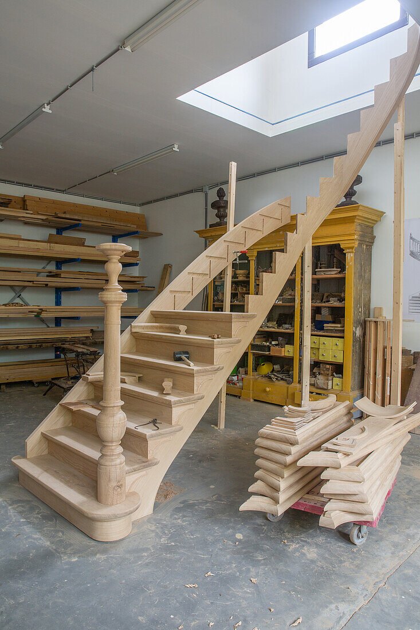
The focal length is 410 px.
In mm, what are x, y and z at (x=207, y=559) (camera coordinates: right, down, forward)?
(-15, 1298, 2172)

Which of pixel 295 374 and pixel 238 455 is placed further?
pixel 295 374

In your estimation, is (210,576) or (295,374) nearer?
(210,576)

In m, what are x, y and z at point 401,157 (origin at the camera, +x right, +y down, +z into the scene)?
(1.50, -1.23, 3.21)

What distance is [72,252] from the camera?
7.14 metres

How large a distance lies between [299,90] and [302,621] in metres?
5.07

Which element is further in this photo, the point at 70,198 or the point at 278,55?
the point at 70,198

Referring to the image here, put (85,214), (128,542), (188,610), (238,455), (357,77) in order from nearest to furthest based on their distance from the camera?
(188,610) < (128,542) < (238,455) < (357,77) < (85,214)

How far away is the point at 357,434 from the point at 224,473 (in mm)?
1125

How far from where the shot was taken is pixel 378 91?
136 inches

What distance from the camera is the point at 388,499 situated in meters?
2.92

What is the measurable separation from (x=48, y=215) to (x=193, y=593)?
660 centimetres

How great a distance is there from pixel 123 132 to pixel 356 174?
2.83 metres

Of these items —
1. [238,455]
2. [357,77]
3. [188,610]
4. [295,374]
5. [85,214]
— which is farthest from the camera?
[85,214]

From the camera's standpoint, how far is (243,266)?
21.0 ft

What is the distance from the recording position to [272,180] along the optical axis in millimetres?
6293

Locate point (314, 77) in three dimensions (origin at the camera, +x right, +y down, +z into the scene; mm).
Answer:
(1227, -2801, 4812)

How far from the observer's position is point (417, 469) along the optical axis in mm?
3475

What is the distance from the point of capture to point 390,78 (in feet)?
10.9

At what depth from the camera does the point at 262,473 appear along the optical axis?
262 cm

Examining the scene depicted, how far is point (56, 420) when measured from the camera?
3268 millimetres

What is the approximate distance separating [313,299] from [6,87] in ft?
13.7

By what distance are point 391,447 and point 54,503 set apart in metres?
2.29
